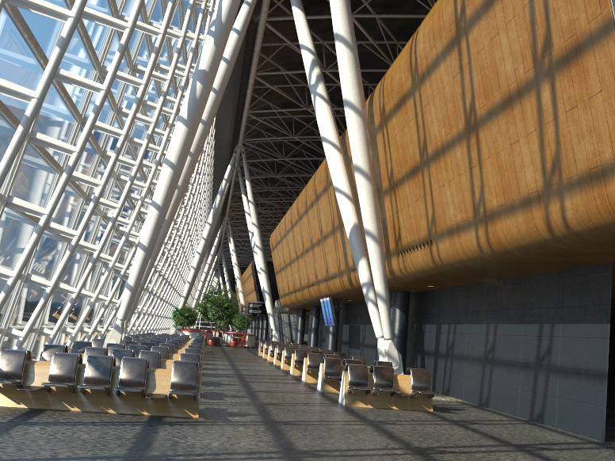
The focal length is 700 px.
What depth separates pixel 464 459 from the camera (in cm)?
877

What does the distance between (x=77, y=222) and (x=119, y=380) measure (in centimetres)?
670

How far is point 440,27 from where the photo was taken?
1363 centimetres

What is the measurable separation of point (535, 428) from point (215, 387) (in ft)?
23.9

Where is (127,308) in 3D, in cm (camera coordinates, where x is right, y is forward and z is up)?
(-479, 1833, -208)

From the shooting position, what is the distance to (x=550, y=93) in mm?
10116

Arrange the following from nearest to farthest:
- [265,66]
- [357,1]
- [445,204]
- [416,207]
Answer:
[445,204]
[416,207]
[357,1]
[265,66]

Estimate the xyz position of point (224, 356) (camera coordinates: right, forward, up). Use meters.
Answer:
(-4.13, 34.34, -6.27)

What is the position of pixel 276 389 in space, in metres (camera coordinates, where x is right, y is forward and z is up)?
(-0.78, 17.16, -3.97)

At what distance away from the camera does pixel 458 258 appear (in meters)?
14.6

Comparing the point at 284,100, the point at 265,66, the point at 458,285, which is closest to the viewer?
the point at 458,285

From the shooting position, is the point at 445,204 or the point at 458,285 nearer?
the point at 445,204

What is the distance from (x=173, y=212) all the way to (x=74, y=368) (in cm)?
1019

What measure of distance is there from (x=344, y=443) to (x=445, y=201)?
22.2 ft

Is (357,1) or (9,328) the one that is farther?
(357,1)

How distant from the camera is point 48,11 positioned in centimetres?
886

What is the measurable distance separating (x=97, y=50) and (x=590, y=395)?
11.3 metres

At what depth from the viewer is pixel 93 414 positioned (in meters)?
10.2

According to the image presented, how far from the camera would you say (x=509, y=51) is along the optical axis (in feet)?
36.4

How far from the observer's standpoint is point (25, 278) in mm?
13526

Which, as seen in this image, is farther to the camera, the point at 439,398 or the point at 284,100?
the point at 284,100

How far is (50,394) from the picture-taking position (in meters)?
10.6

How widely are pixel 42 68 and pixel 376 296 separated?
12.2 metres
